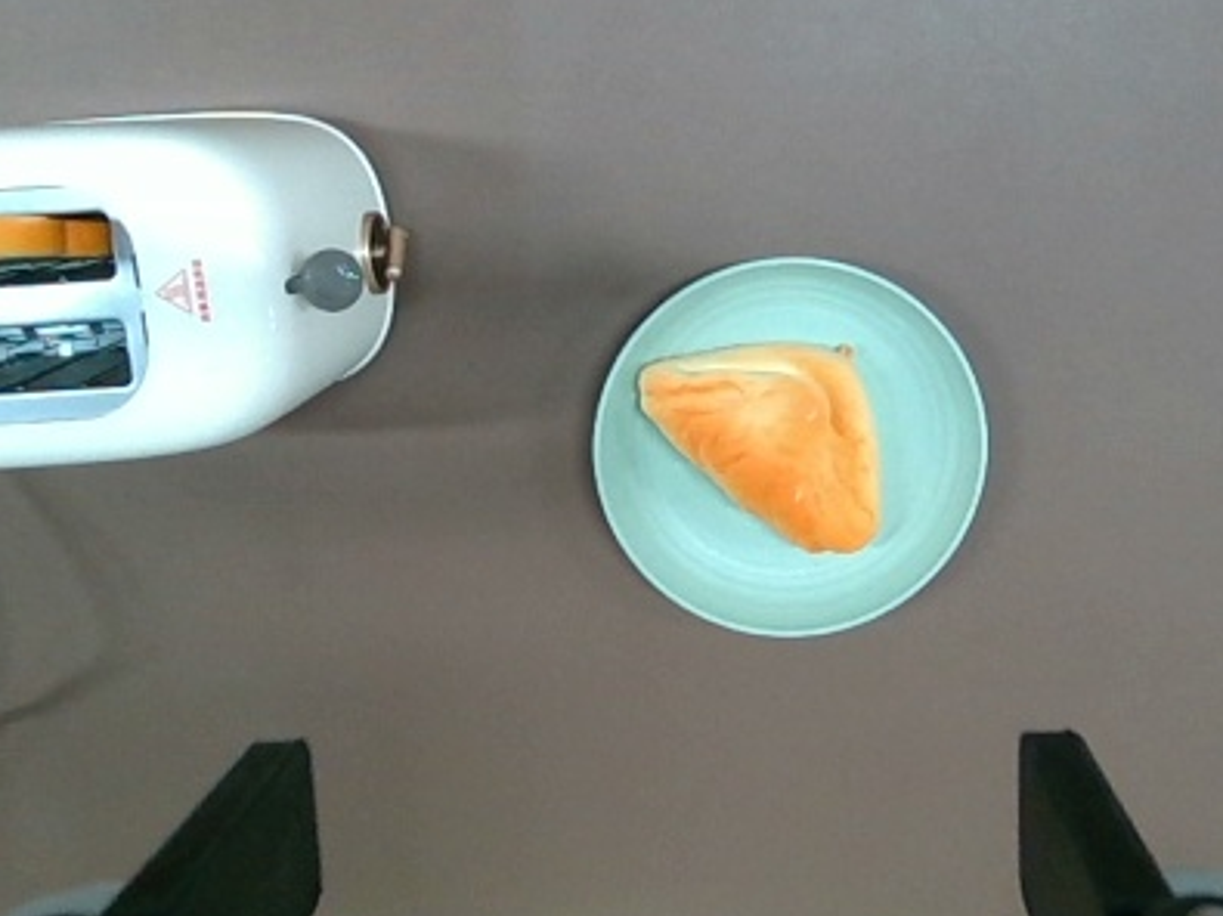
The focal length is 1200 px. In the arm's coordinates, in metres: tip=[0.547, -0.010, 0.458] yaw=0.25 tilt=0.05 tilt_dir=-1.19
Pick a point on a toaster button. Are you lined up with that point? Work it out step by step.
Toaster button: pixel (323, 280)
Going straight down, the gripper lands at: (732, 266)
Offset right in the picture ~ -0.155 m
Offset up in the picture ~ 0.018 m
Picture right, in the arm's axes = (cos(yaw), sin(yaw)) = (cos(0.25), sin(0.25)) = (0.969, 0.247)
Picture up, in the arm's axes = (-sin(yaw), cos(yaw)) = (-0.247, 0.969)
Move = offset right * picture right + offset up * picture up = -0.155 * (0.969, 0.247) + 0.018 * (-0.247, 0.969) = (-0.155, -0.021) m
Target = tip + move = (0.547, -0.010) + (-0.155, -0.021) = (0.392, -0.031) m
Length of the move = sqrt((-0.155)**2 + (-0.021)**2) = 0.156 m
Lined up (within 0.02 m)? 0.156 >= 0.02, so no
